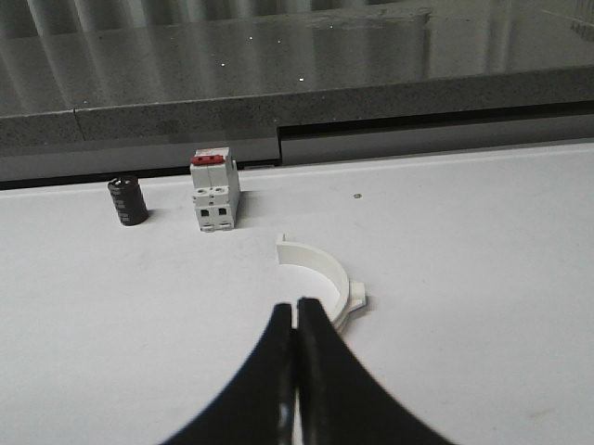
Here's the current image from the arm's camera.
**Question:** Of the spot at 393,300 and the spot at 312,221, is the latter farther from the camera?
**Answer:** Yes

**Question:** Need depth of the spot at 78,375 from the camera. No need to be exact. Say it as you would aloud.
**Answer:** Thirty-two centimetres

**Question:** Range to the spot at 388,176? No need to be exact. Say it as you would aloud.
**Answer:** Fifty-three centimetres

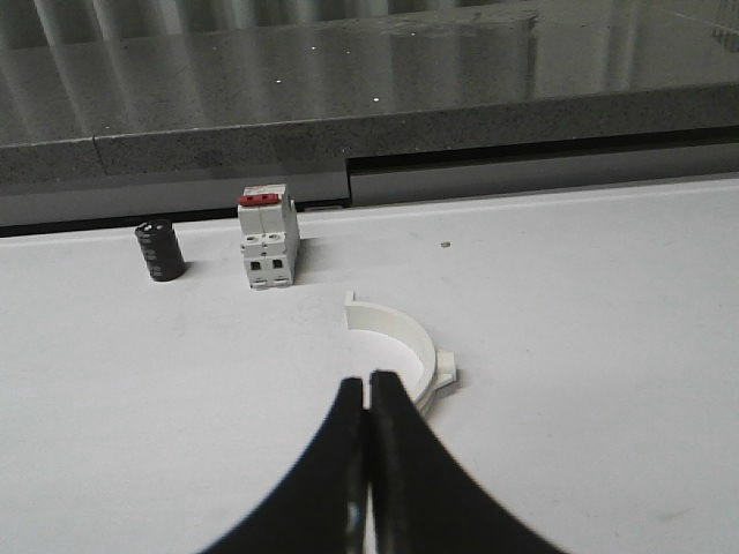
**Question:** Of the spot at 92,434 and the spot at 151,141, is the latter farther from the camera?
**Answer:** Yes

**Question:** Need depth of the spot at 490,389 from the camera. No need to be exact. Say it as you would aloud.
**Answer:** Thirty-four centimetres

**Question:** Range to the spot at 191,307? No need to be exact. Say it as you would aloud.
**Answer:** Forty-five centimetres

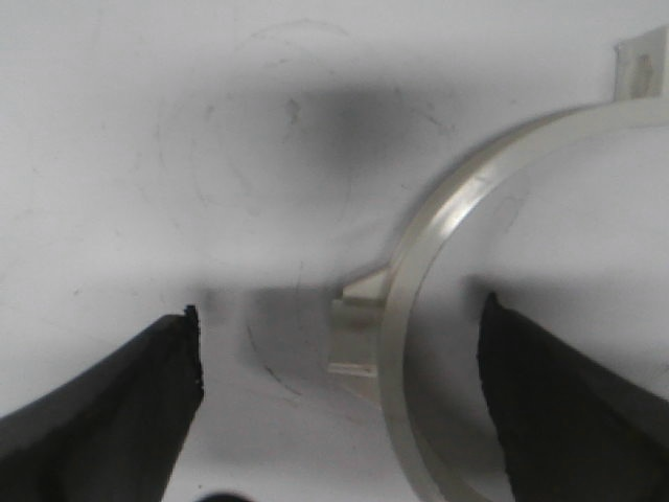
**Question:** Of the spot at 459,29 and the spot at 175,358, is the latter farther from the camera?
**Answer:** No

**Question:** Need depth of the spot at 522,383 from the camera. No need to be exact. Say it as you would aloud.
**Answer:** Ten centimetres

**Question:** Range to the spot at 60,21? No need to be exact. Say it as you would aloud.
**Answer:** Fourteen centimetres

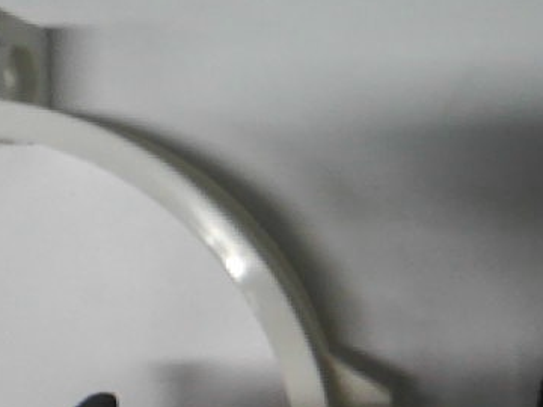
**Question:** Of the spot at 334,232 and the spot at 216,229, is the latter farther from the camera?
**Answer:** No

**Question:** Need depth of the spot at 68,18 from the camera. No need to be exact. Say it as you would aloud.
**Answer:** Fourteen centimetres

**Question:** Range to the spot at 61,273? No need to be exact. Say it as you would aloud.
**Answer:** Fourteen centimetres

